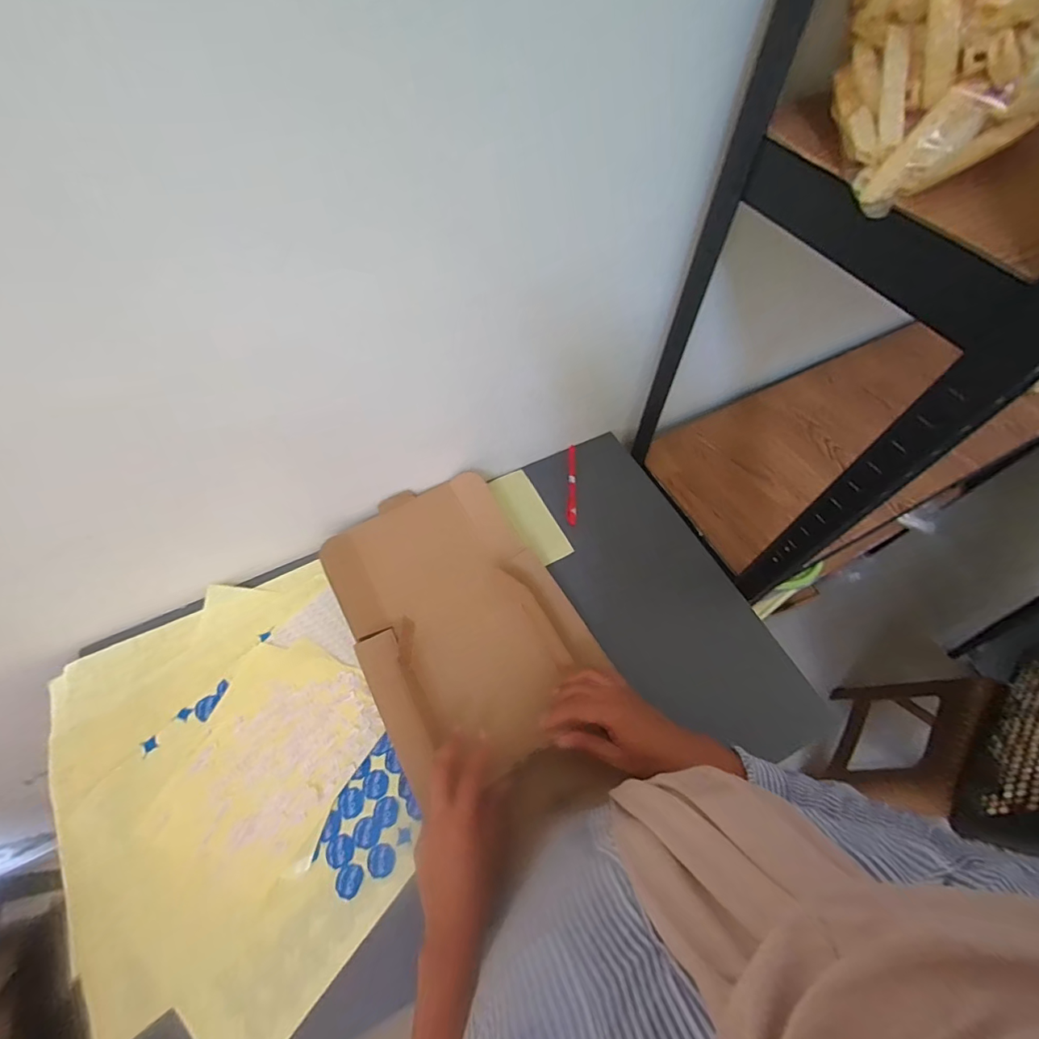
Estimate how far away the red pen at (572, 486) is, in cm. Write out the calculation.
Edges: (571, 445), (571, 526)
Actual size across the line of sight ≈ 12.2 cm
Size in the image = 526 − 445 = 81 px
Focal length ≈ 470 px
Distance = focal length × actual size / size in the image = 470 × 12.2 / 81 = 70.8 cm
